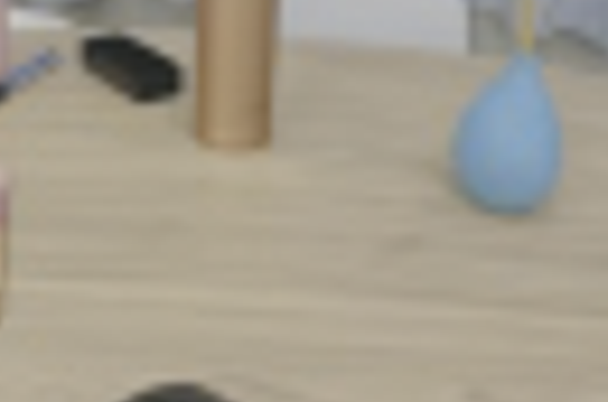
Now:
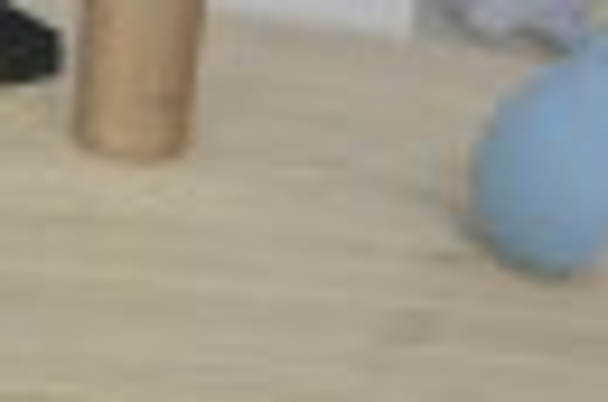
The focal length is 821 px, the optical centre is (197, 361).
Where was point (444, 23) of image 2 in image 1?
[491, 30]
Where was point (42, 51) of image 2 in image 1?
[166, 78]
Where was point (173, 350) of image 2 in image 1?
[258, 256]
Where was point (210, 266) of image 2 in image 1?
[282, 212]
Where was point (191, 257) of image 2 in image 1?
[270, 207]
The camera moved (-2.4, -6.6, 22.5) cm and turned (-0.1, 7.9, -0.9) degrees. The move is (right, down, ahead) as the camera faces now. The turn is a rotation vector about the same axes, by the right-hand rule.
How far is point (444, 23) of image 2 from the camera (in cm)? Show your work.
Match in image 1: (491, 30)
Lens distortion: too large to triangulate
Depth: about 108.8 cm
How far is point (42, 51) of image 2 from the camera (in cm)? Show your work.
Match in image 1: (166, 78)
Lens distortion: too large to triangulate
Depth: about 47.5 cm
